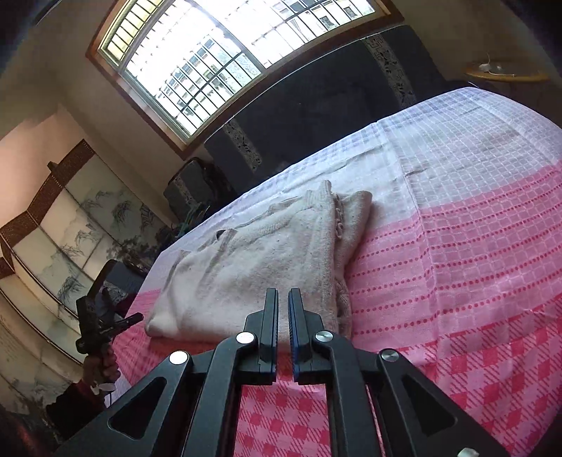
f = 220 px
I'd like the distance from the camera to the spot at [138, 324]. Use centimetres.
Approximately 51.2 centimetres

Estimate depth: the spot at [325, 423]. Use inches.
Approximately 4.9 inches

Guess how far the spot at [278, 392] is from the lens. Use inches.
Approximately 6.6 inches

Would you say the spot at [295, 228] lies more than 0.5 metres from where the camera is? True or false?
False

